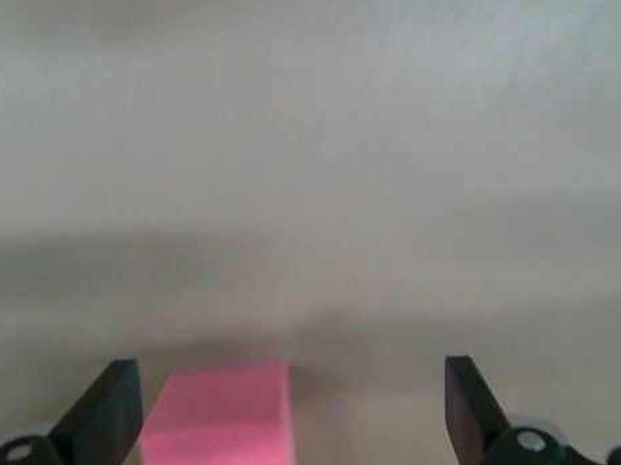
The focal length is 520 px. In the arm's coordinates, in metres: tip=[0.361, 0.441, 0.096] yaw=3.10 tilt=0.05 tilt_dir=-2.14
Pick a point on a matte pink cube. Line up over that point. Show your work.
Matte pink cube: pixel (223, 429)
Going straight down, the gripper lands at: (300, 277)
Error right in the picture ≈ -0.030 m
Error up in the picture ≈ -0.045 m
Picture right, in the arm's axes = (cos(yaw), sin(yaw)) = (cos(3.10), sin(3.10)) = (-0.999, 0.042)
Picture up, in the arm's axes = (-sin(yaw), cos(yaw)) = (-0.042, -0.999)
Move = error right × picture right + error up × picture up = -0.030 × (-0.999, 0.042) + (-0.045) × (-0.042, -0.999) = (0.032, 0.044) m
Goal = tip + move = (0.361, 0.441) + (0.032, 0.044) = (0.393, 0.485) m
Length of the move = √(0.032² + 0.044²) = 0.054 m
Lined up already (within 0.02 m)? 0.054 ≥ 0.02, so no
